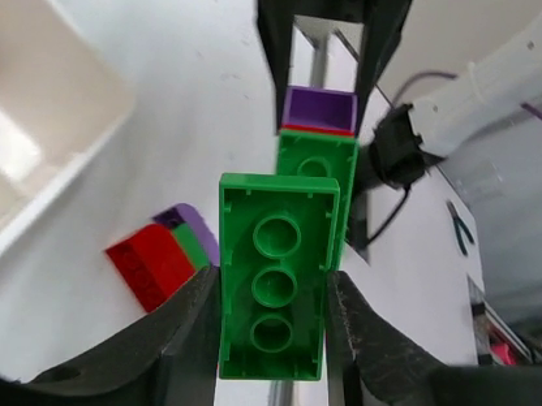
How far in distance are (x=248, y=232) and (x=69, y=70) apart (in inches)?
8.78

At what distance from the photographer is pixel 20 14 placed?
30.1 cm

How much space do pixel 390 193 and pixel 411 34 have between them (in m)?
0.28

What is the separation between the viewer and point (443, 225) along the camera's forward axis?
40.06 inches

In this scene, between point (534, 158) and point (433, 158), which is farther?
point (534, 158)

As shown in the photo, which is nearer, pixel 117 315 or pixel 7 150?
pixel 7 150

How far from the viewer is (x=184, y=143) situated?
49.4cm

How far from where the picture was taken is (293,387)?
0.49 m

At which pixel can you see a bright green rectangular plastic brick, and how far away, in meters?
[274,247], 0.142 meters

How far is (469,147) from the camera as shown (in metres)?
1.11

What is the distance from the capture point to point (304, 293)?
0.487 feet

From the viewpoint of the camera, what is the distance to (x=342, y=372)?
8.2 centimetres

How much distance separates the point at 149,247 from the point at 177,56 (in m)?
0.24

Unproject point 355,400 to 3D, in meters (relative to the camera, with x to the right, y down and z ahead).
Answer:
(0.012, 0.027, 0.069)

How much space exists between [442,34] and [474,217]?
23.14 inches

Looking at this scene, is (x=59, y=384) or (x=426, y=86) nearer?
(x=59, y=384)

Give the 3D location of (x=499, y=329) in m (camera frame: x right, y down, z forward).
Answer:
(0.464, 0.257, 1.005)

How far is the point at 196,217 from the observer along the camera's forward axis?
42.7cm
